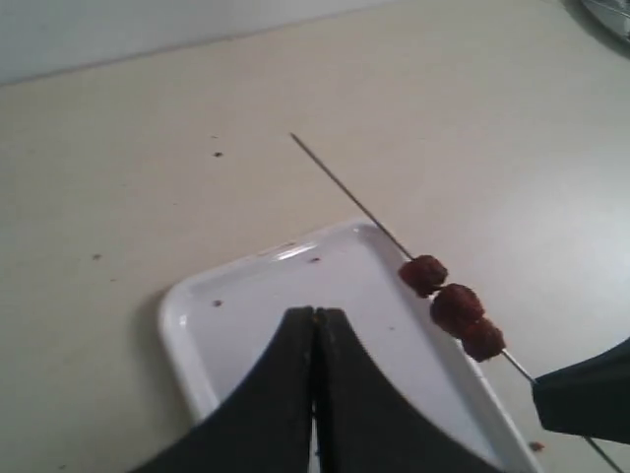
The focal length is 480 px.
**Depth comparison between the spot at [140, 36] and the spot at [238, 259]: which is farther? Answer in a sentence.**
It's the spot at [140, 36].

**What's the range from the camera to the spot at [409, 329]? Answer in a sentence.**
It's 14.3 in away.

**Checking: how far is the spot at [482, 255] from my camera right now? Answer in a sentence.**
The camera is 16.4 in from the spot at [482, 255].

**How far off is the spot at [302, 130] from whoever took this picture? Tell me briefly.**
Maybe 16.8 in.

